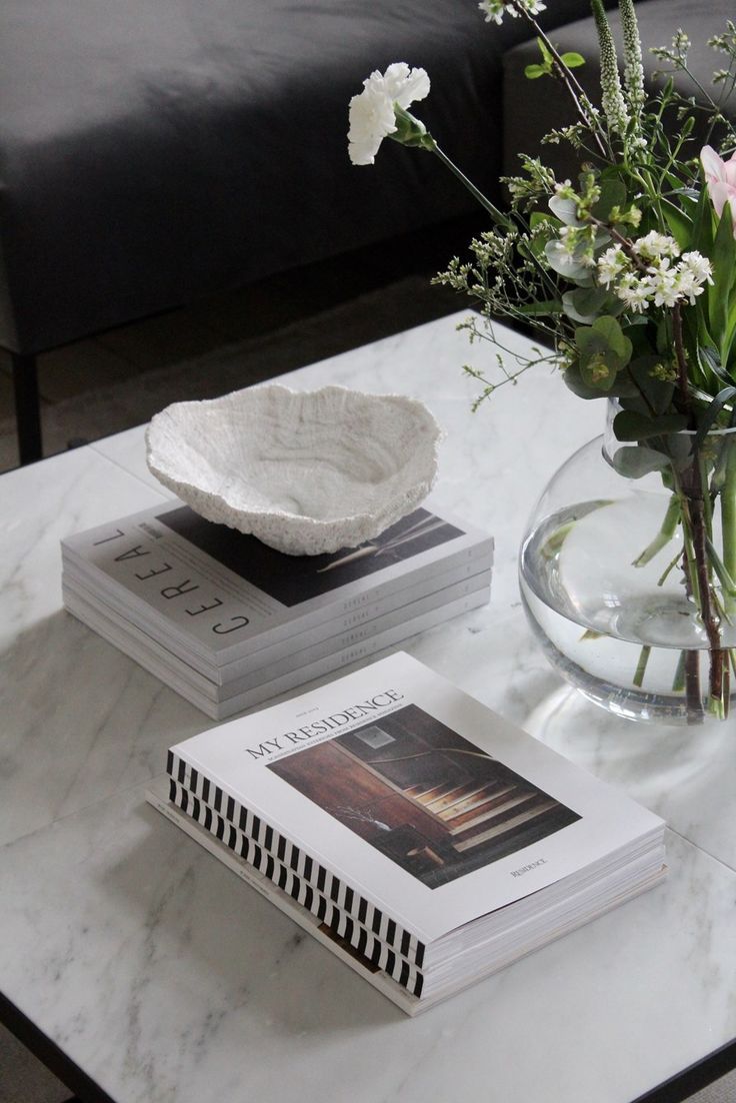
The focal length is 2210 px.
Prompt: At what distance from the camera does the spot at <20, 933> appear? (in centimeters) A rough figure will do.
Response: 133

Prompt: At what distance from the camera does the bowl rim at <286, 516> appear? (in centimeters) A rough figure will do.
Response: 153

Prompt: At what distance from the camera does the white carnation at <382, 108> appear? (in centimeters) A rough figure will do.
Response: 131

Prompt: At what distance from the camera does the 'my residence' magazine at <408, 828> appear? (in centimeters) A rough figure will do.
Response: 136

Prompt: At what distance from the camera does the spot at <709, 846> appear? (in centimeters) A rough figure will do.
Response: 141

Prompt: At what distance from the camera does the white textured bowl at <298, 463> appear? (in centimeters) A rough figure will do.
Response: 168

